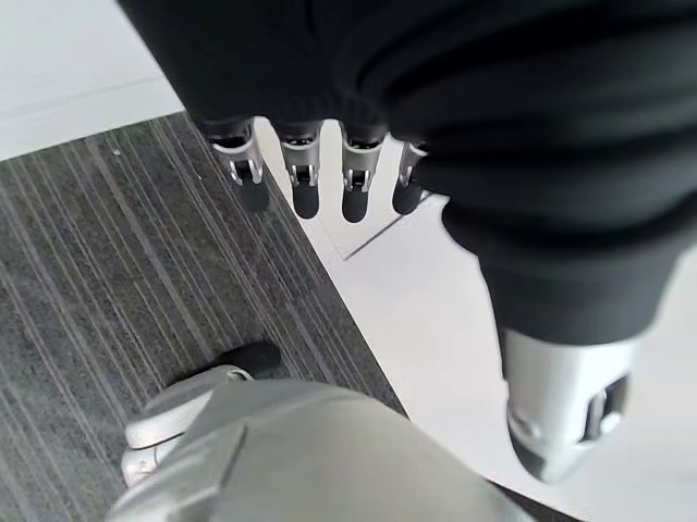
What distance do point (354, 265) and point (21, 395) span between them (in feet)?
1.761

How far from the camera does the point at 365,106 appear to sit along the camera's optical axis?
0.067m

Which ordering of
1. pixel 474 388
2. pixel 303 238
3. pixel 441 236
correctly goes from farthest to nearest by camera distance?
pixel 303 238 > pixel 474 388 > pixel 441 236

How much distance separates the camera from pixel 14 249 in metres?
0.536

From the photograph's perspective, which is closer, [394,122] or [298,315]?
[394,122]

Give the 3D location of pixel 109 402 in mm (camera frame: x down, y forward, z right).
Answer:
(193, 538, -390)

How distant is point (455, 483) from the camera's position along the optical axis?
0.291ft

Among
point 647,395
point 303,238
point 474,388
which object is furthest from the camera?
point 303,238

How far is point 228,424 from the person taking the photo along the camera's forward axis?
4.60 inches

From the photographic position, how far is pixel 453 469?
3.75 inches

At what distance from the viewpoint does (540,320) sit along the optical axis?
6.3 cm

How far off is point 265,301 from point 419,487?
1.954 feet

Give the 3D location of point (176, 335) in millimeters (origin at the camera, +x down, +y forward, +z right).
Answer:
(95, 589, -311)

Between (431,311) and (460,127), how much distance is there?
411 mm

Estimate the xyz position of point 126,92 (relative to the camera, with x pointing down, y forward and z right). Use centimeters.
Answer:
(-31.4, 57.3, -38.7)

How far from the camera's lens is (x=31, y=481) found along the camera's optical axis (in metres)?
0.486

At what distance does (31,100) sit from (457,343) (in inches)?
27.56

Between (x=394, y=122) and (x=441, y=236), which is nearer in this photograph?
(x=394, y=122)

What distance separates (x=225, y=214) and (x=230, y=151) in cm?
57.0

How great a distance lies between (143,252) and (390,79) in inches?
26.08

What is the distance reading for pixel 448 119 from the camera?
5.3 centimetres

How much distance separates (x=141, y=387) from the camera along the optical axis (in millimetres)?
556

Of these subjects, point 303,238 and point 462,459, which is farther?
point 303,238
